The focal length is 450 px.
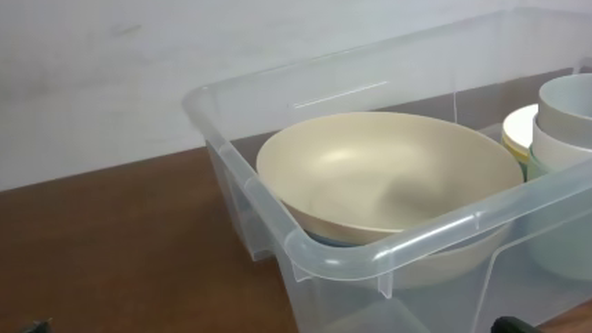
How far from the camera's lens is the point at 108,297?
0.369m

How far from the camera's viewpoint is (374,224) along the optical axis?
1.213ft

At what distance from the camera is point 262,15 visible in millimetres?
573

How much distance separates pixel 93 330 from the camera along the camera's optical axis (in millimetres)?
337

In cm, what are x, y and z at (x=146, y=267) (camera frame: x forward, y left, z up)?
(39.9, 13.6, -9.2)

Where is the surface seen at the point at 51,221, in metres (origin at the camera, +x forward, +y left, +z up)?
(0.494, 0.278, -0.063)

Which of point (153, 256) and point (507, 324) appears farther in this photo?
point (153, 256)

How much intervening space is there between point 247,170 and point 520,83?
39.9cm

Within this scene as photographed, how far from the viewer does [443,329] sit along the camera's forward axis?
233mm

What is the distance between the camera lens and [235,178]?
0.825 ft

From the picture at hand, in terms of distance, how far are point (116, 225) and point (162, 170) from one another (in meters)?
0.123

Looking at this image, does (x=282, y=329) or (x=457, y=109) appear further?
(x=457, y=109)

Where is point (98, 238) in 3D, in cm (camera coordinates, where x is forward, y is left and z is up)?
(45.1, 20.4, -7.4)

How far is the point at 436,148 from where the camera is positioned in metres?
0.421

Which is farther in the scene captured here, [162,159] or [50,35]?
[162,159]

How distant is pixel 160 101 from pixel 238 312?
345 mm

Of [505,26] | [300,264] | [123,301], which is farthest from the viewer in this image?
[505,26]

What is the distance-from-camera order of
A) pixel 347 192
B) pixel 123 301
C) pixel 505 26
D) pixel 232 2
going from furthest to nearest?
pixel 232 2 > pixel 505 26 > pixel 347 192 > pixel 123 301

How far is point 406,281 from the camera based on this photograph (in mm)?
194

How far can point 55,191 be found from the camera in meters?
0.562

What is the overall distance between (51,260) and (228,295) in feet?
0.652

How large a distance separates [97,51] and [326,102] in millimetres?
303

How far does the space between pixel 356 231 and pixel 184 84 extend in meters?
0.388
